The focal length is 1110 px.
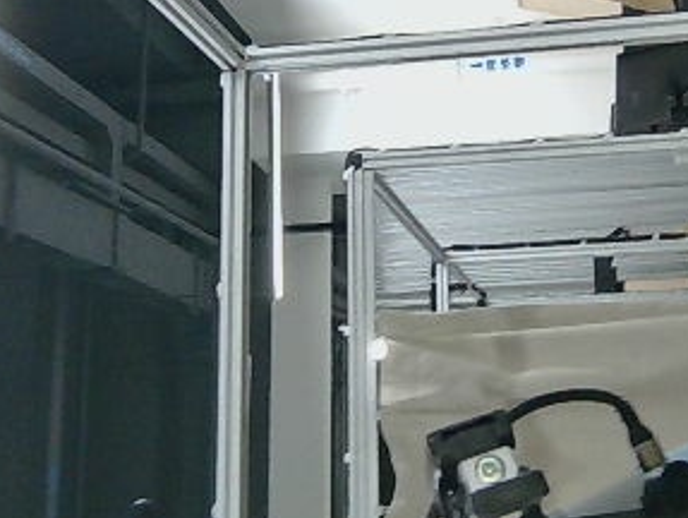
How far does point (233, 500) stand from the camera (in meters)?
1.43

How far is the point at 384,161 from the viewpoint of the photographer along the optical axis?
2158mm

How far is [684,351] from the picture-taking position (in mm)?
1906

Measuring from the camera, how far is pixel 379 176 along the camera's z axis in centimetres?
227.2

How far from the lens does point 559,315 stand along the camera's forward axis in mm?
1971

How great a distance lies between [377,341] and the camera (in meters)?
2.06

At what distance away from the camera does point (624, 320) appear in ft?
6.37

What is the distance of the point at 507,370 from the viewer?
1982 millimetres
